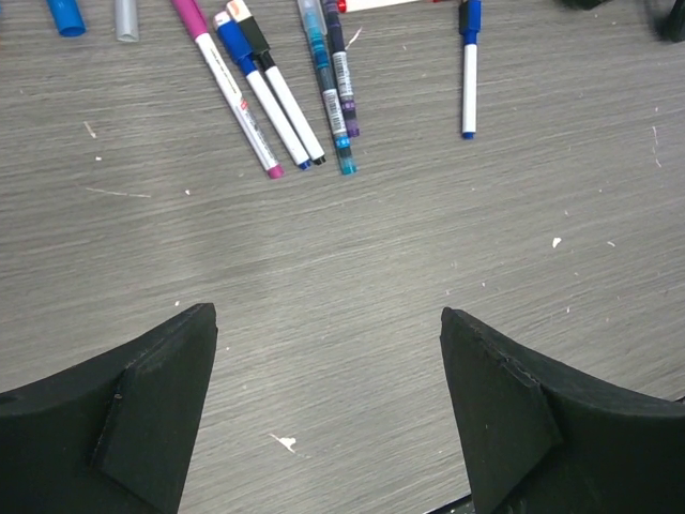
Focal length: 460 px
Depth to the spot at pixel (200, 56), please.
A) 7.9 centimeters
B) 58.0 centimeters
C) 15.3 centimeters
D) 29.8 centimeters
D) 29.8 centimeters

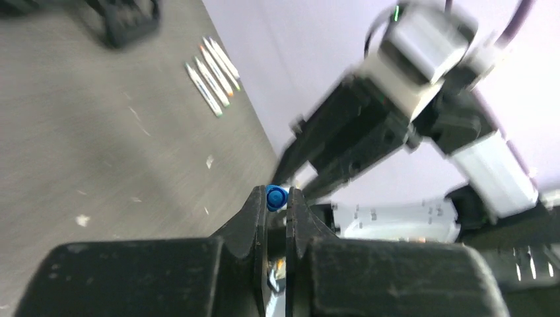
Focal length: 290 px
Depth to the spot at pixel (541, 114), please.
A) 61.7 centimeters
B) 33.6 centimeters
A) 61.7 centimeters

